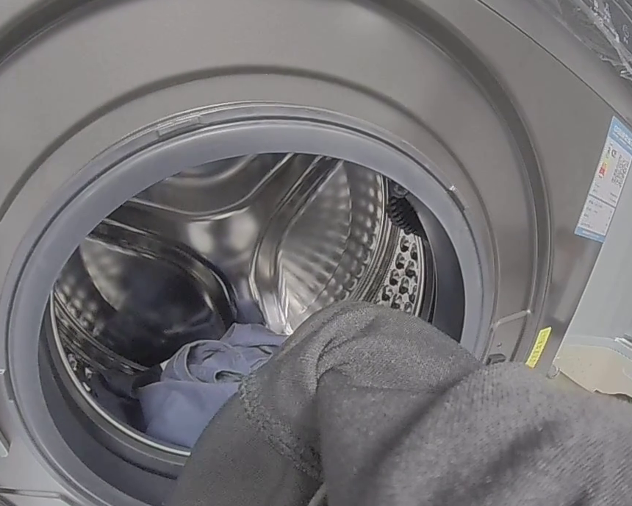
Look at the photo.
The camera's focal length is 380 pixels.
Please report the distance between the lens and the drum seen at 277,224. Give it in cm. Answer in a sentence.
The drum seen at 277,224 sits about 49.9 cm away.

Tell me the distance from the viewpoint to the surface at 442,131. Give it in cm. Answer in a sentence.
It's 21.5 cm away.

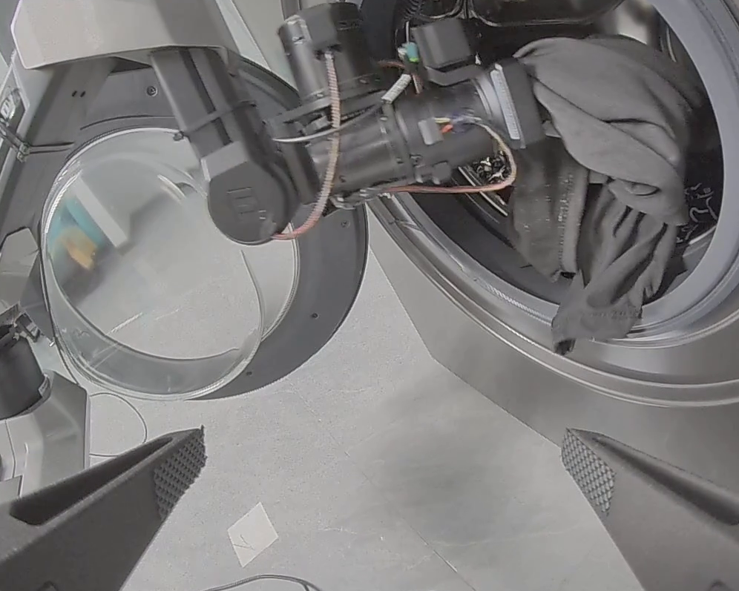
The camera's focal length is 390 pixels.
Please report the distance between the lens and the surface at 585,403. Give it in cm. Answer in a sentence.
The surface at 585,403 sits about 36.4 cm away.

Tell me the distance from the viewpoint to the surface at 498,566. Give it in cm. Answer in a sentence.
It's 44.6 cm away.

